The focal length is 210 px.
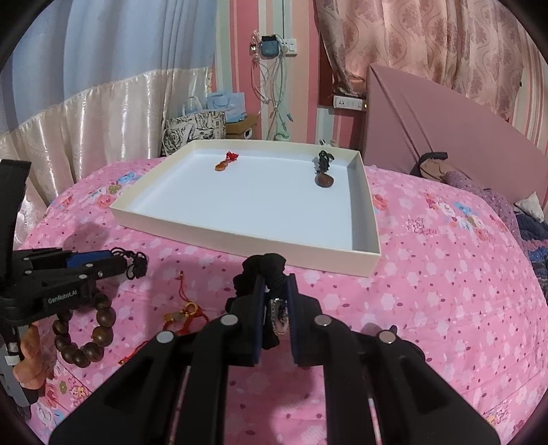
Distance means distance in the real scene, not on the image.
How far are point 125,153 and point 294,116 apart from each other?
0.804m

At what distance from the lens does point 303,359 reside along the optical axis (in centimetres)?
6.2

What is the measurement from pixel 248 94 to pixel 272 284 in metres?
1.096

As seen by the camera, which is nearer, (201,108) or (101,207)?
(101,207)

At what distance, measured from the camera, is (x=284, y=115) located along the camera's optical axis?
97.6 centimetres

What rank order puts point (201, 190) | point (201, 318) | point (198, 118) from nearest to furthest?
point (201, 318), point (201, 190), point (198, 118)

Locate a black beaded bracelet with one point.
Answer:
(265,265)

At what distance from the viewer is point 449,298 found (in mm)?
147

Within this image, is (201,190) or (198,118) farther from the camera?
(198,118)

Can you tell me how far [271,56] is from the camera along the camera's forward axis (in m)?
0.789

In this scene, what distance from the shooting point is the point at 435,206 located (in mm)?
254

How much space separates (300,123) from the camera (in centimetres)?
99.6

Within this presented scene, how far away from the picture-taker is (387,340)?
0.058 m

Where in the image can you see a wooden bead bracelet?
[89,328]

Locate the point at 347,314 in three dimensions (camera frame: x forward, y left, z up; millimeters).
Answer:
(157, -60, -75)

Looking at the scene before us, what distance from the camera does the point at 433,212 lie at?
24.4cm

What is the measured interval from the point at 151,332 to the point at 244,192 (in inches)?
8.47

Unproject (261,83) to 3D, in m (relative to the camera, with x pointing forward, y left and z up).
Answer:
(0.893, 0.066, 0.711)
